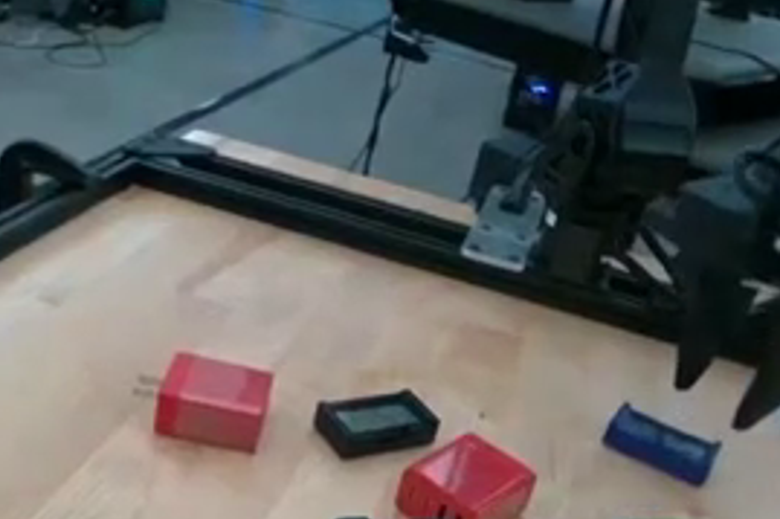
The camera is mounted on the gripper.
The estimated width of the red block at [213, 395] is 55 millimetres.
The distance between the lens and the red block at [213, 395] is 491 millimetres.
